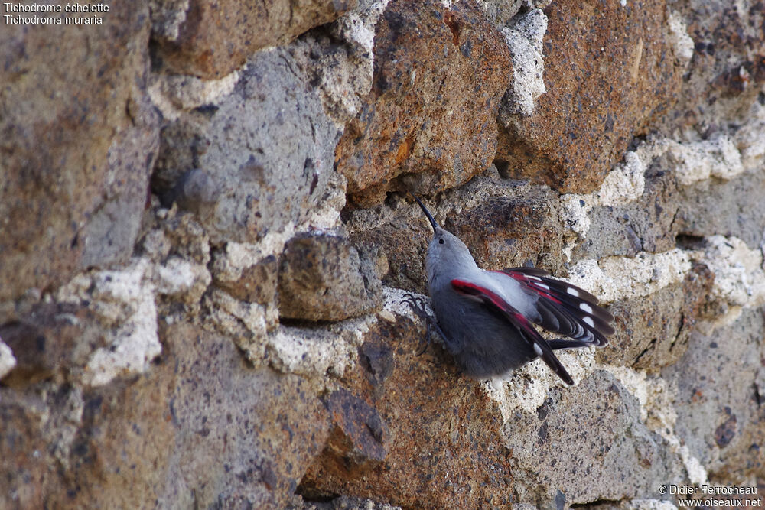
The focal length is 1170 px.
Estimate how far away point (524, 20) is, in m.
0.909
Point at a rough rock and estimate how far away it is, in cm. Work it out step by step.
Location: (251, 154)
Opposite edges: (197, 214), (309, 89)
Apparent size = sqrt((309 - 197)^2 + (214 - 89)^2) = 168 px
Physical size ≈ 9.9 cm
Distance = focal length * physical size / apparent size = 1170 * 9.9 / 168 = 68.9 cm
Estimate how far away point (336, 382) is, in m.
0.745
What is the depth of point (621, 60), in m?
0.965
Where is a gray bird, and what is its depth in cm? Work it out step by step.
Location: (505, 310)
Opposite edges: (428, 280), (601, 345)
Apparent size = sqrt((601 - 428)^2 + (345 - 280)^2) = 185 px
Physical size ≈ 13.3 cm
Distance = focal length * physical size / apparent size = 1170 * 13.3 / 185 = 84.1 cm
